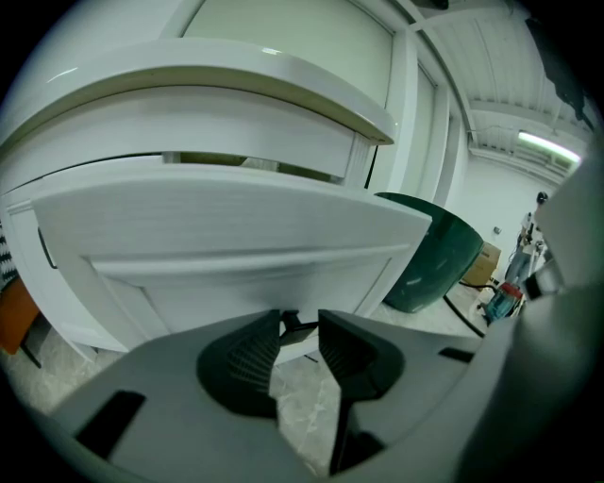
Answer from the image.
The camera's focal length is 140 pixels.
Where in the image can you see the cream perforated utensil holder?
not in frame

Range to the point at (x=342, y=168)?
0.244 meters

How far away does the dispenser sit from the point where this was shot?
dispenser not visible

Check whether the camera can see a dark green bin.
yes

